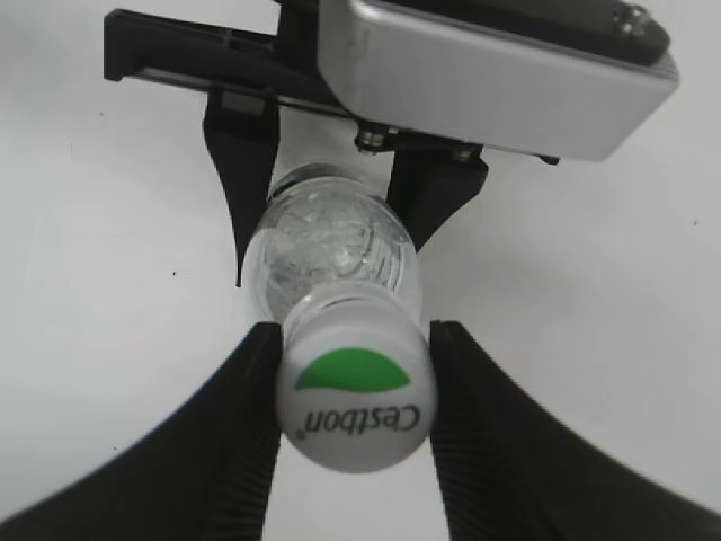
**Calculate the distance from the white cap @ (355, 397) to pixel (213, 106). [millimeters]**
124 mm.

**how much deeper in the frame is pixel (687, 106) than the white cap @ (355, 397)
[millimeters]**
200 mm.

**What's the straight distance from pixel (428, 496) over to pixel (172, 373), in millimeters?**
160 mm.

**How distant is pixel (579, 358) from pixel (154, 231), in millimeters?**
241 mm.

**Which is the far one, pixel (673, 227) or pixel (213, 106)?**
Pixel (673, 227).

